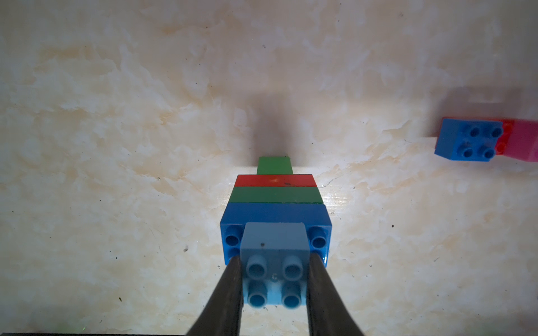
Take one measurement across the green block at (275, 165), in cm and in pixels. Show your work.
Real size ~ 3.2 cm
Edges: (257, 165), (291, 165)
Apparent size = 291 - 257 = 34 px
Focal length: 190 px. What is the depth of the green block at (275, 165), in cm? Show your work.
Distance from the camera = focal length * real size / apparent size = 190 * 3.2 / 34 = 17.9 cm
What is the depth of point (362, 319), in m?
0.267
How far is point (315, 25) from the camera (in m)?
0.165
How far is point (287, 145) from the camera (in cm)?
19.5
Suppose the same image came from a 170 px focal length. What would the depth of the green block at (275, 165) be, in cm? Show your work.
Distance from the camera = focal length * real size / apparent size = 170 * 3.2 / 34 = 16.0 cm
